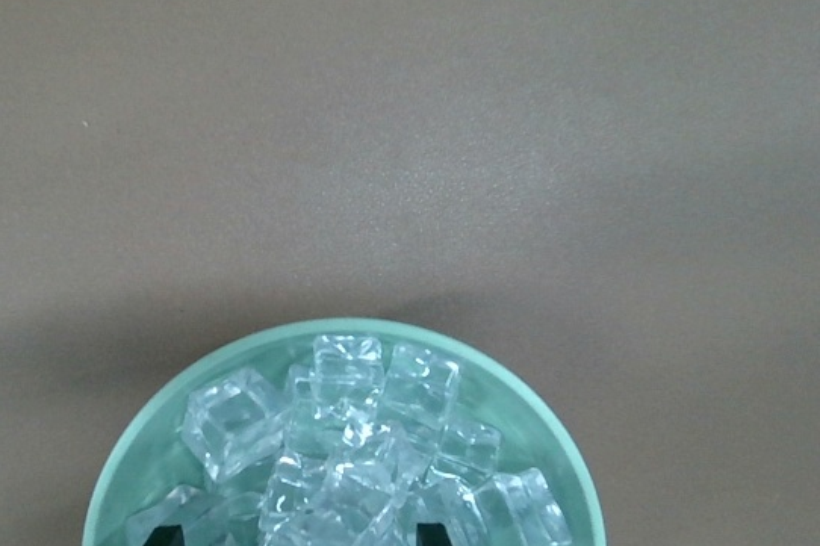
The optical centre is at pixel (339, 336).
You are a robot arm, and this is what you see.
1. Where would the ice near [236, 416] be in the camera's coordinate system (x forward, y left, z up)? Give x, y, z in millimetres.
(161, 28, -22)
